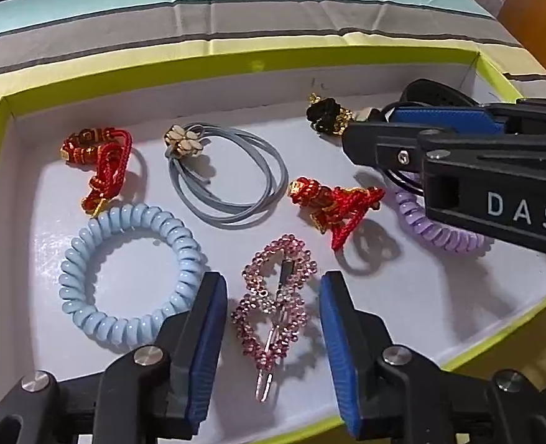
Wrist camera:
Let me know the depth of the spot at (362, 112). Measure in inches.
Approx. 7.8 inches.
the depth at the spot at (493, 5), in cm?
Approx. 124.1 centimeters.
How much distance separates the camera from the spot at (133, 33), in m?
Approx. 0.218 meters.
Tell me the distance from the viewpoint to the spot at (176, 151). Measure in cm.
Approx. 15.5 centimeters.
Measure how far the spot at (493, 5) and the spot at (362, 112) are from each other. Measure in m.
Approx. 1.617 meters.
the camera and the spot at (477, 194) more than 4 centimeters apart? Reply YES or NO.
YES.
